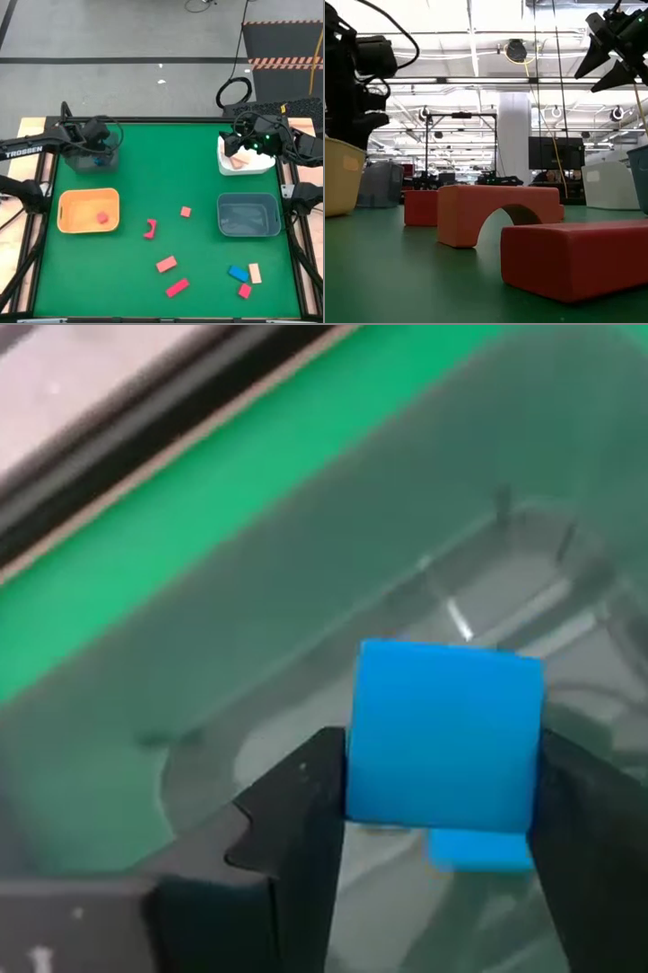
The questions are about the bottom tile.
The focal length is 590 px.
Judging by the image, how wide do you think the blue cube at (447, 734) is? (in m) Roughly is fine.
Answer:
0.03 metres.
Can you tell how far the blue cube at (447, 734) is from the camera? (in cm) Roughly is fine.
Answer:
9 centimetres.
